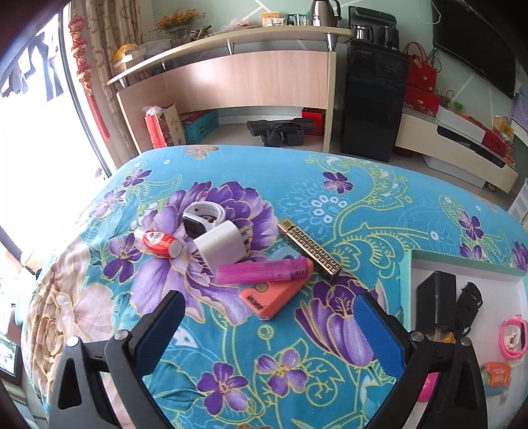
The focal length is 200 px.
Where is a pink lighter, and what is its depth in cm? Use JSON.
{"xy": [284, 270], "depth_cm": 16.6}
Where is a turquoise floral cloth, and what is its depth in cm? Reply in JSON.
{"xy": [305, 368], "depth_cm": 13.9}
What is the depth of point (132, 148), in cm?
111.9
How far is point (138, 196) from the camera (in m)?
0.295
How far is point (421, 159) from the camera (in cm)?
109.5
